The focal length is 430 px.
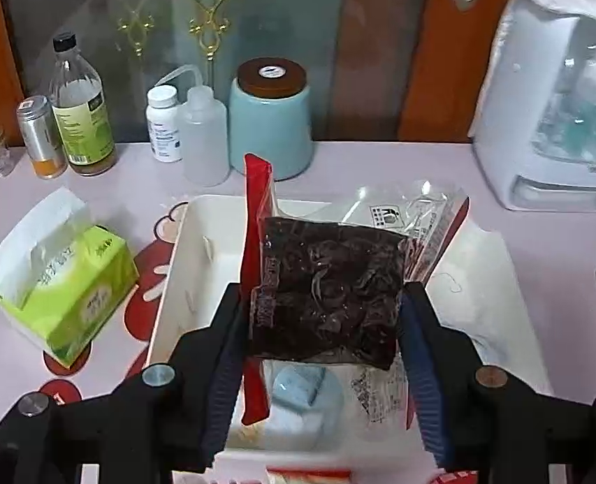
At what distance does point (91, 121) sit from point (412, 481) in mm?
538

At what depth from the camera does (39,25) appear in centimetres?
47.5

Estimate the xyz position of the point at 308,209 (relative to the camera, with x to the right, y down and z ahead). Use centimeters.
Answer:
(1.0, -3.1, 42.1)

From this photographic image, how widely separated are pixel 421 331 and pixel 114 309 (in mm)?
399

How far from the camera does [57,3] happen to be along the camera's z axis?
18.11 inches

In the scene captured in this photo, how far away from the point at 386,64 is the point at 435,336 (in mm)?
582

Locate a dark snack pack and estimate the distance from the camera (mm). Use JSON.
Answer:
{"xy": [326, 294], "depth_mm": 117}

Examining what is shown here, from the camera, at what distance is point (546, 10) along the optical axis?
0.369m

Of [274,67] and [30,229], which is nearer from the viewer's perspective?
[30,229]

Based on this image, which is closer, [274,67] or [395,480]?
[395,480]

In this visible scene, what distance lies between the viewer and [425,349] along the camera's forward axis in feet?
0.298

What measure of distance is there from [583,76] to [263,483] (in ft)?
1.857

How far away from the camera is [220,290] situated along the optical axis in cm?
45.0

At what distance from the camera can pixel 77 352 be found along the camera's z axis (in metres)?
0.375

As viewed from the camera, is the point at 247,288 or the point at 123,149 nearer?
the point at 247,288

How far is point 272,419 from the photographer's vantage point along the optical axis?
1.078ft

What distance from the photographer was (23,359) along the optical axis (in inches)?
14.59

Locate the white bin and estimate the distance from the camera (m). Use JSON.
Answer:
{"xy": [489, 273], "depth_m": 0.418}

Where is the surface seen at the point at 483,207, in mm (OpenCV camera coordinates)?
(257, -43, 557)
